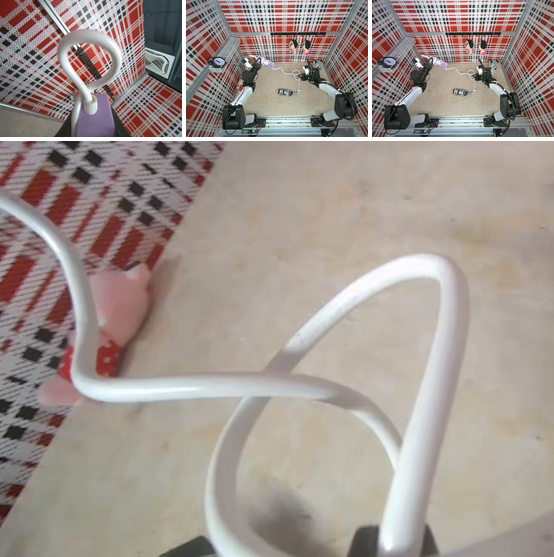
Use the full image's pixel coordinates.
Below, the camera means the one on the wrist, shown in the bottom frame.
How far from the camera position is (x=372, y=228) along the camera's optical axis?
1.341 feet

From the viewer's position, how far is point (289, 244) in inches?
19.82

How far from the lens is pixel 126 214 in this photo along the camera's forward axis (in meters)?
0.773

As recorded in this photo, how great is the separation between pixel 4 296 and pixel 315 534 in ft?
1.992

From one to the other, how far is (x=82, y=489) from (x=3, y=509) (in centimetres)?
26.3

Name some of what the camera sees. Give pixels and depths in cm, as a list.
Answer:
- pink plush (117, 310): 63.9 cm

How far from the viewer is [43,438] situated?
31.26 inches

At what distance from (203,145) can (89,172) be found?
194 mm

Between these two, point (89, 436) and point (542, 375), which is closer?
point (542, 375)

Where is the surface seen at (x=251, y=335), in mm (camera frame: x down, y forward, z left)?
(-16, 483, 22)

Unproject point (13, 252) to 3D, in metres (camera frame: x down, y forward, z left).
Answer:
(-0.134, 0.711, 0.363)

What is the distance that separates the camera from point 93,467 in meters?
0.612

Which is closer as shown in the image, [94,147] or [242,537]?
[242,537]

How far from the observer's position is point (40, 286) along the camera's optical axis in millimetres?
737

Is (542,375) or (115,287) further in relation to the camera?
(115,287)

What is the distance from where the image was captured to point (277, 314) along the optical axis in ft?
1.530

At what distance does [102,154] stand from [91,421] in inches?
15.22

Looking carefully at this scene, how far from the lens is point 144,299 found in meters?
0.672
